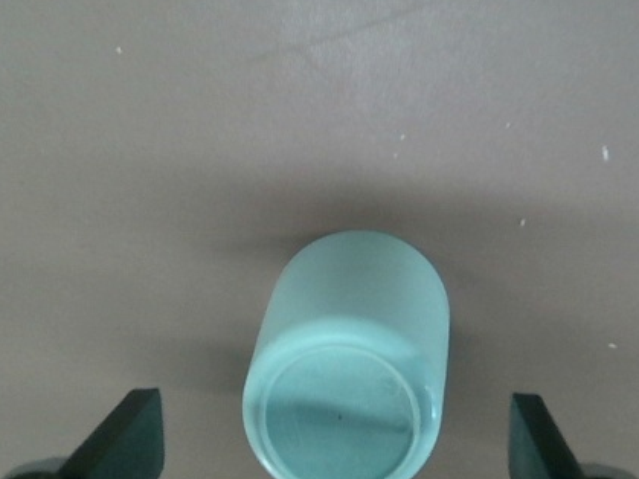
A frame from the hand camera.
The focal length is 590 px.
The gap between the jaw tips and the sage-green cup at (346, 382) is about 0.9 cm.
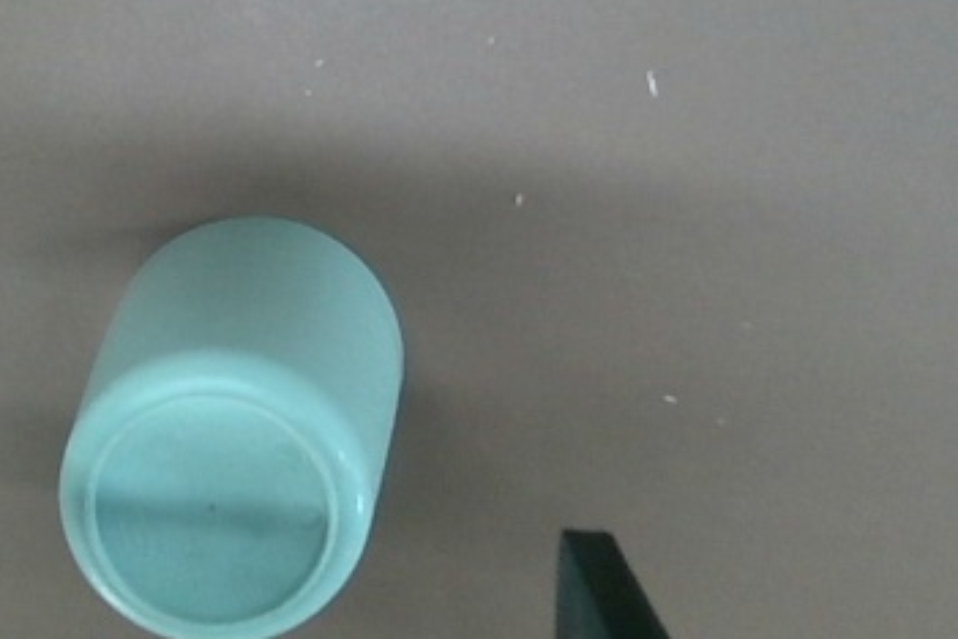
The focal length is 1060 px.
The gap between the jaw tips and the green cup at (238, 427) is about 2.5 cm.
